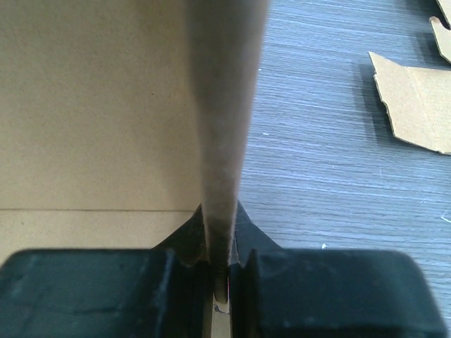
how far ahead along the gripper direction is the brown paper box blank near (412, 91)
(in centimeters) Answer: 11.7 cm
Relative to the hand, does the brown paper box blank near (412, 91) fall on the left or right? Answer: right
